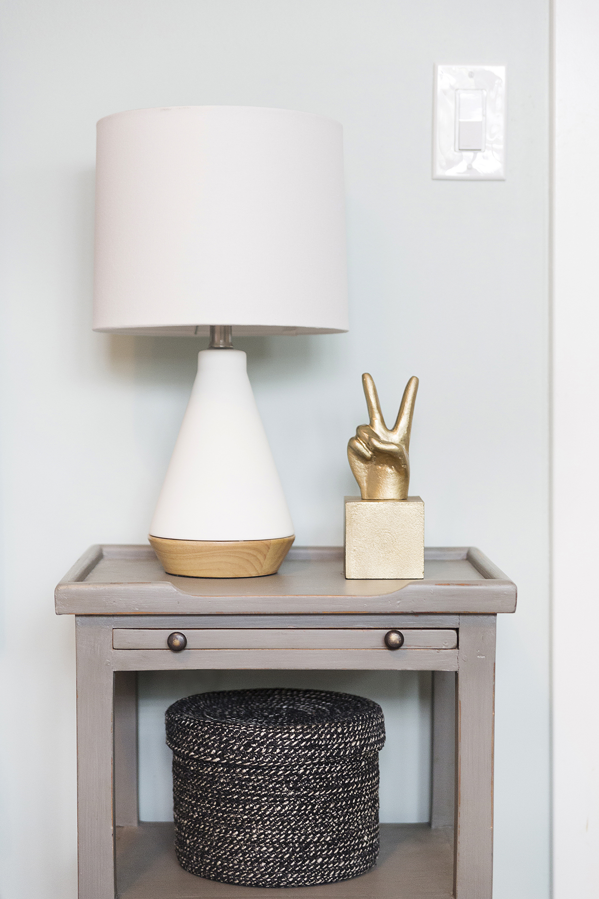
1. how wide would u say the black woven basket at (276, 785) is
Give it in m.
about 0.21 m
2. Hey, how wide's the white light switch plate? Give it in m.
about 0.08 m
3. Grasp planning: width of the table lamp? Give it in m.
about 0.24 m
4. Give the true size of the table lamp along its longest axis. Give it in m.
about 0.45 m
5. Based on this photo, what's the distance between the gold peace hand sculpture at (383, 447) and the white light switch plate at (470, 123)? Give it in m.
about 0.42 m
